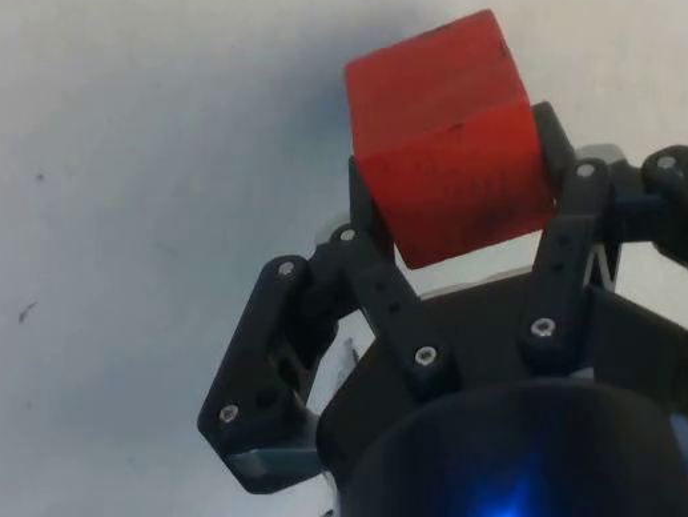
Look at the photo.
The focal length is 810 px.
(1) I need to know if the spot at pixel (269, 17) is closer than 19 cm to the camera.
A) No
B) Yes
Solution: A
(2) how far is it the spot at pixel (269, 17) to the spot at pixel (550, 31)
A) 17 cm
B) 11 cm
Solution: B
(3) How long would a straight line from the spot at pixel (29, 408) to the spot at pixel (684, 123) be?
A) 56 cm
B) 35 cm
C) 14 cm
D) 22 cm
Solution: B
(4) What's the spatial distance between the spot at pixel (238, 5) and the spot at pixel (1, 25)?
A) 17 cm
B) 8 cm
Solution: B
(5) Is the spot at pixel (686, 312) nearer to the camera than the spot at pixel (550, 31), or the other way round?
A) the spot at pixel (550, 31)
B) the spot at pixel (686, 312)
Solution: A
